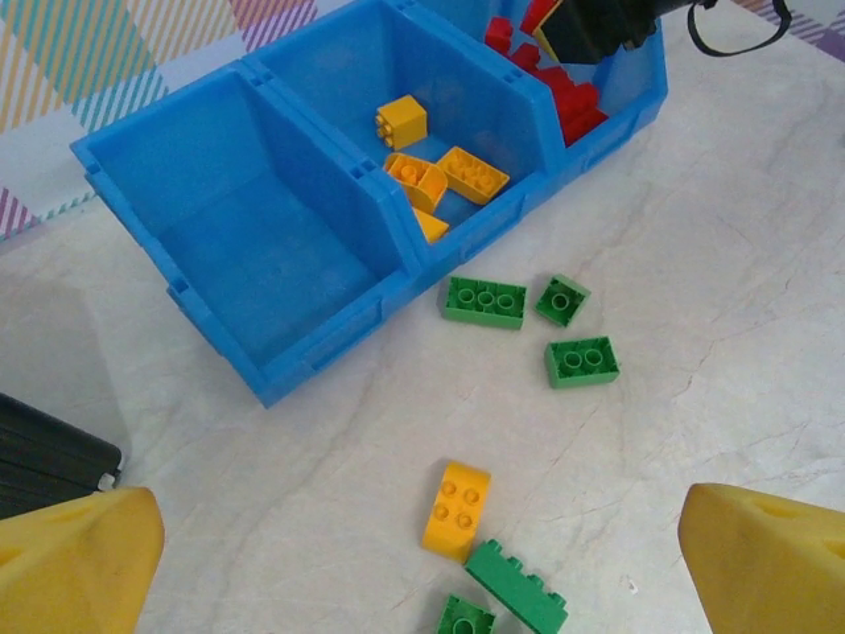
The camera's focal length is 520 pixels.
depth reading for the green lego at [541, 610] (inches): 12.0
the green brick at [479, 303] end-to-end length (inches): 2.5
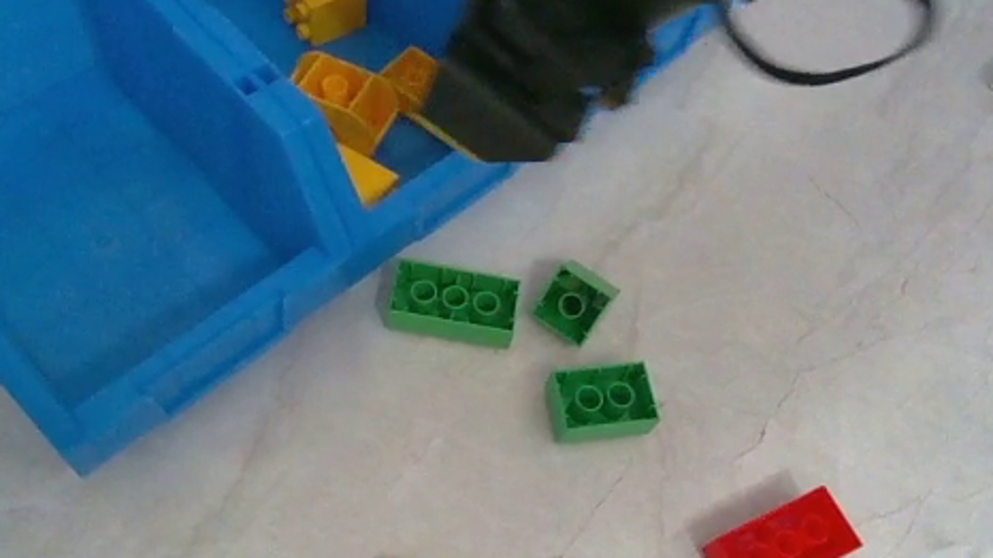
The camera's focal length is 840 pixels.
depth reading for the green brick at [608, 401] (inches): 15.9
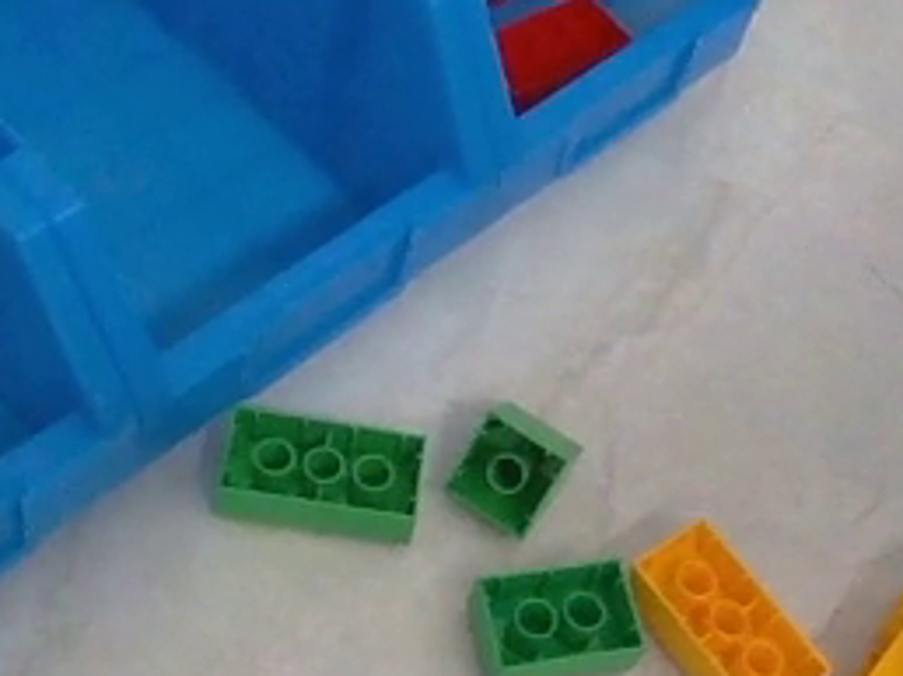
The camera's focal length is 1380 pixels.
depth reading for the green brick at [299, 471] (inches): 17.6
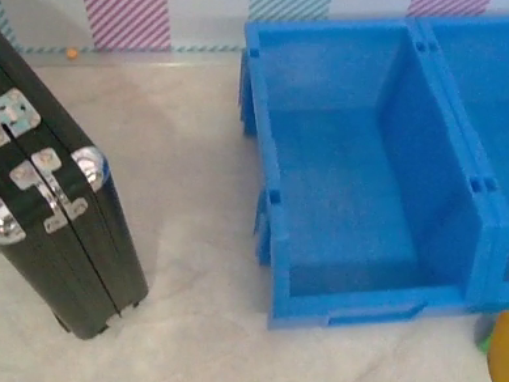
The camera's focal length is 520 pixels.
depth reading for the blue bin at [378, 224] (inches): 18.0
